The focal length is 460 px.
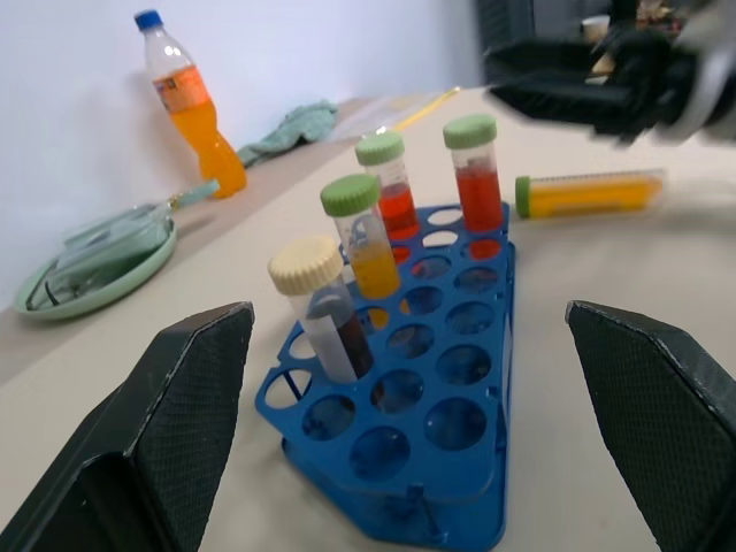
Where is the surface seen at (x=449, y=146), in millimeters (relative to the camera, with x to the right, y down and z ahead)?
(53, -84, 297)

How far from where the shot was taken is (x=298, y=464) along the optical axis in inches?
9.91

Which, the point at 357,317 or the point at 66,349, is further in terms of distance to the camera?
the point at 66,349

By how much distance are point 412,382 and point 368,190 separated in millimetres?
107

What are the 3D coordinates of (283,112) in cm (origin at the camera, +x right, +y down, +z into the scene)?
(-16.9, -32.8, 91.1)

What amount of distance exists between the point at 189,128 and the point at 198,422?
0.66 meters

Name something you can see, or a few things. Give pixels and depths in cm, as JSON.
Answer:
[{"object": "yellow tube", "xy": [590, 192], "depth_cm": 38.1}]

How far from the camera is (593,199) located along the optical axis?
380 mm

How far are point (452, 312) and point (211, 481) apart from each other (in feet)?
0.65

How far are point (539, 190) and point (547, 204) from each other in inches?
0.55

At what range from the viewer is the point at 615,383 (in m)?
0.08

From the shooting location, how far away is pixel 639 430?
2.97 inches

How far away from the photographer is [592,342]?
9.2cm

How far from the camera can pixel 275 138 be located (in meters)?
0.82

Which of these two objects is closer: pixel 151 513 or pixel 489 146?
pixel 151 513

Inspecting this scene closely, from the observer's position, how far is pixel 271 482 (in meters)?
0.25

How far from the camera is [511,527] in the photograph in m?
0.20

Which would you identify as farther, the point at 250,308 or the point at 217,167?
the point at 217,167
